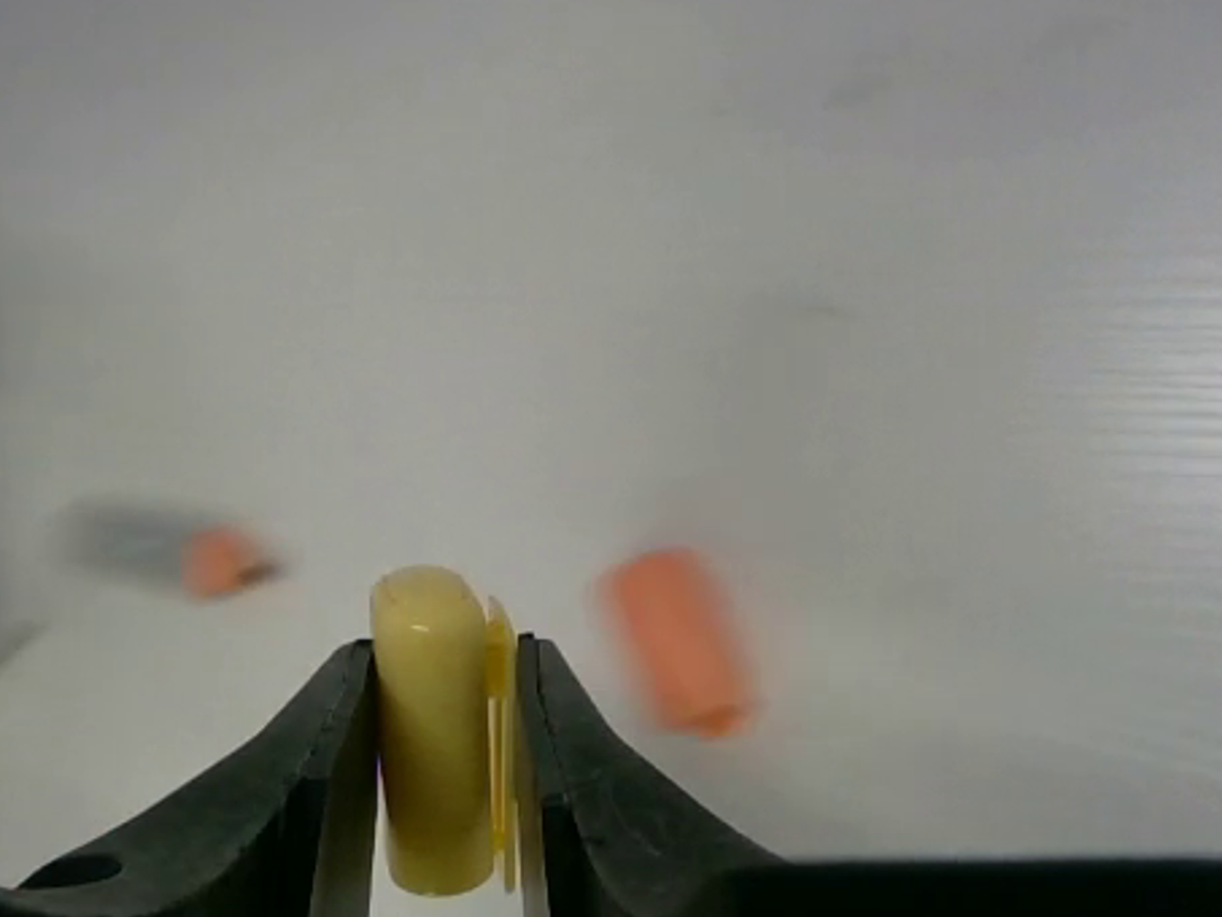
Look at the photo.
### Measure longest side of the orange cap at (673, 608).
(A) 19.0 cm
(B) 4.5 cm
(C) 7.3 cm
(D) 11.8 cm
B

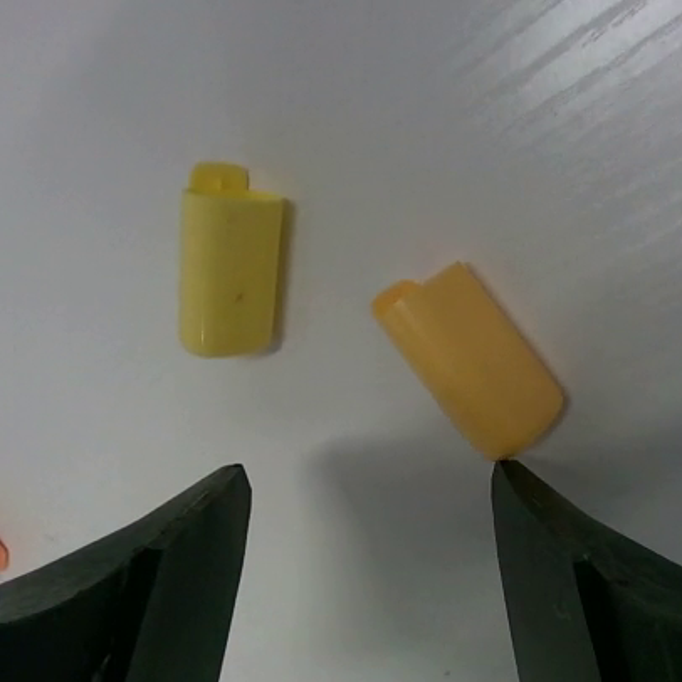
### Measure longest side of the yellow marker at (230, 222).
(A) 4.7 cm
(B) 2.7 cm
A

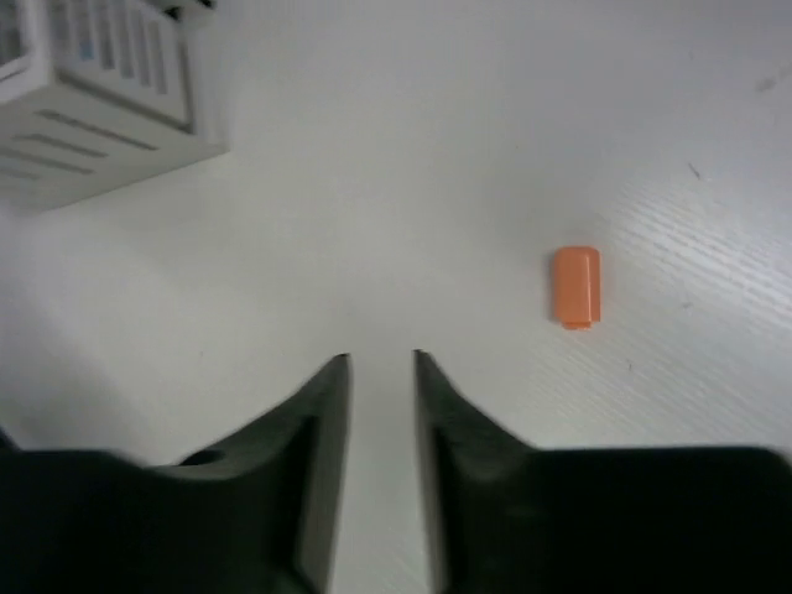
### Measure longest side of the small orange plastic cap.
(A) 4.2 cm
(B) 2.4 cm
A

